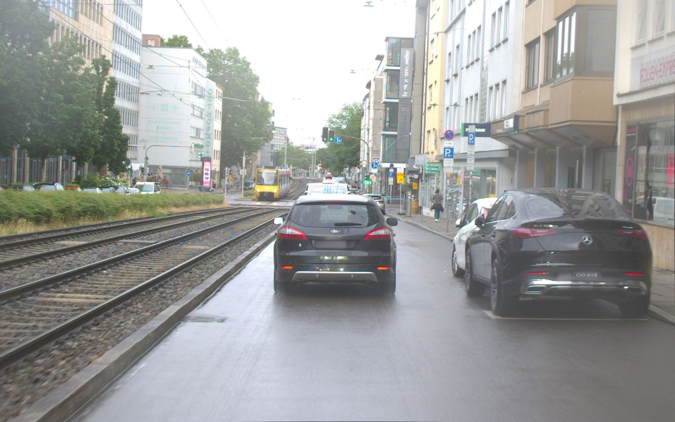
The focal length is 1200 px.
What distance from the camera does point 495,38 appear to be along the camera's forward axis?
49.3 m

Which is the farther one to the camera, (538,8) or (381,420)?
(538,8)

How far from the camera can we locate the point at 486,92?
167 ft

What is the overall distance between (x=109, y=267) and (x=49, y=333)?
9.33 meters

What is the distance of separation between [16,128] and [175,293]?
44.8 m

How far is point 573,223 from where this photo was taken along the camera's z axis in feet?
46.7

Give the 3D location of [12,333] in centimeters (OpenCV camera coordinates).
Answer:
(-348, 135, 1297)

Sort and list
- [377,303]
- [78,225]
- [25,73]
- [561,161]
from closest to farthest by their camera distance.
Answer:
1. [377,303]
2. [78,225]
3. [561,161]
4. [25,73]

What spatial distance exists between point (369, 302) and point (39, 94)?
4683cm

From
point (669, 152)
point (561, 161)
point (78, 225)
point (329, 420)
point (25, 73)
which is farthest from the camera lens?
point (25, 73)

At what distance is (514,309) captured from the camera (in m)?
14.5

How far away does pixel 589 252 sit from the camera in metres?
14.2

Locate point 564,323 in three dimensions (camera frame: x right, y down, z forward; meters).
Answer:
(2.73, 1.39, 14.37)

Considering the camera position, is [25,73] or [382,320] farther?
[25,73]

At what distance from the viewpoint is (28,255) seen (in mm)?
25444

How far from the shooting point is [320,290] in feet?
54.1

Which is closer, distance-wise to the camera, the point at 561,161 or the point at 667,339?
the point at 667,339

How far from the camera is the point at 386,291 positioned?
16733mm

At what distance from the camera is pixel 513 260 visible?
14.3 meters

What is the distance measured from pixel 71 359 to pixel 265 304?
230 inches

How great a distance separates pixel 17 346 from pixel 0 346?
0.21 metres

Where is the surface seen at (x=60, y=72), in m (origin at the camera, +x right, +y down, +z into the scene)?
(-16.07, -7.83, 70.60)

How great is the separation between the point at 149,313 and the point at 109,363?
4.90 meters
